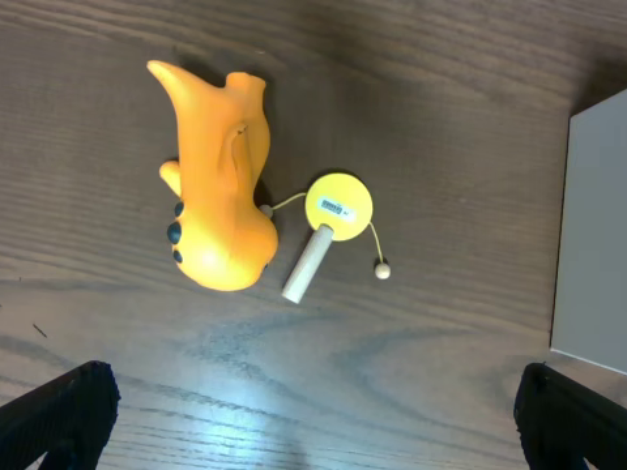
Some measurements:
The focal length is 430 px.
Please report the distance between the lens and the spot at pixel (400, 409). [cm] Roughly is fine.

About 32cm

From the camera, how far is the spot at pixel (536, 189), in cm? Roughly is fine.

About 33cm

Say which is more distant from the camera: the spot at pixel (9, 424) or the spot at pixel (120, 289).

The spot at pixel (120, 289)

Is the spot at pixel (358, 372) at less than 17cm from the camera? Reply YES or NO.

NO

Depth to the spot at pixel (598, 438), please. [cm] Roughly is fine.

About 7cm

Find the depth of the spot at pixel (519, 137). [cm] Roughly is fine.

About 34cm

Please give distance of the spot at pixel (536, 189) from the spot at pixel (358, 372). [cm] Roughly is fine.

About 20cm

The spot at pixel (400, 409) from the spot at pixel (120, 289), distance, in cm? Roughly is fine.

About 23cm

